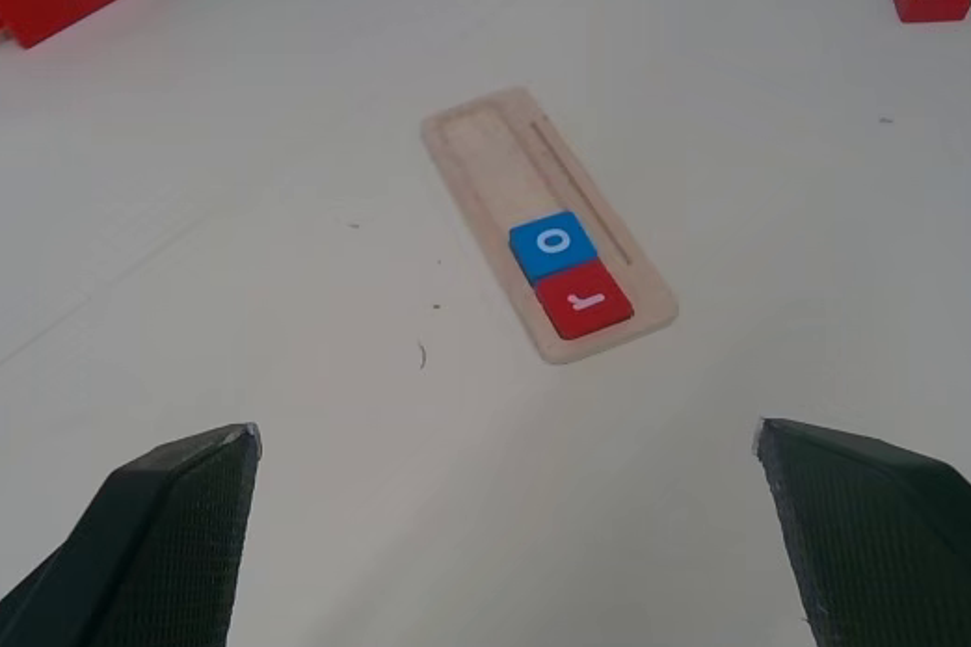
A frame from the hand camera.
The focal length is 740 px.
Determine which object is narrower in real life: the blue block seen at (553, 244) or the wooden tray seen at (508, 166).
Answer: blue block
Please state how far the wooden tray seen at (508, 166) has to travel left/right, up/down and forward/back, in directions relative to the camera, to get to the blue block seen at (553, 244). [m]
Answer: right: 0.015, down: 0.046 and back: 0.041
